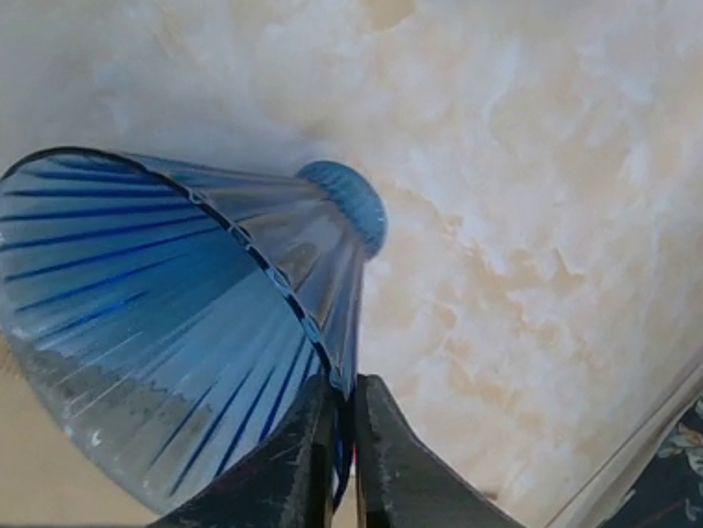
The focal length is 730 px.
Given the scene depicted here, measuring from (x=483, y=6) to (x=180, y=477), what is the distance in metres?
0.17

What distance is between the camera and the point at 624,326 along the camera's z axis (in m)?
0.33

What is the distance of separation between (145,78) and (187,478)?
0.326 ft

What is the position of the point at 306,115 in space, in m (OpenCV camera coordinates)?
(-0.013, -0.042, 0.209)

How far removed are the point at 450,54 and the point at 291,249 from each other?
11.1 cm

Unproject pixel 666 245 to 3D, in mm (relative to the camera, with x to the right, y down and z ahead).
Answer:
(145, -8, 331)

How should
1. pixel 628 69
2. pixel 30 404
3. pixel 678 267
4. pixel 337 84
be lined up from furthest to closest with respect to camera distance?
pixel 678 267, pixel 628 69, pixel 337 84, pixel 30 404

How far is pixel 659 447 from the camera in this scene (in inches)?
13.87

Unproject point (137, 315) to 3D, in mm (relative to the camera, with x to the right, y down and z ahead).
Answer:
(-54, 13, 184)

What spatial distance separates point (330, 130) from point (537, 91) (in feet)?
0.28

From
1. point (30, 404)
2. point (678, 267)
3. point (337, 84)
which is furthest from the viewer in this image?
point (678, 267)

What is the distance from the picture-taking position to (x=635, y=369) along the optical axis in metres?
0.35

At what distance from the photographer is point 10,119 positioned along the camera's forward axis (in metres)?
0.17

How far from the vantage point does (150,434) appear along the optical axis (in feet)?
0.59

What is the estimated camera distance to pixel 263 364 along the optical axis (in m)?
0.19

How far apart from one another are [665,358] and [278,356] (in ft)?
0.81

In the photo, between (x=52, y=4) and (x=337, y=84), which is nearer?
(x=52, y=4)

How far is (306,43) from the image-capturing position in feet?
0.66

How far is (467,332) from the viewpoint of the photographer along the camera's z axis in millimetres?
275

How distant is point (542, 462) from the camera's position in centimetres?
33.0

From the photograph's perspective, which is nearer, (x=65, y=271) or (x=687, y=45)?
(x=65, y=271)

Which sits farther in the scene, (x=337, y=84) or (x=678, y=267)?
(x=678, y=267)

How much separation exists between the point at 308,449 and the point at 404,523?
1.09 inches
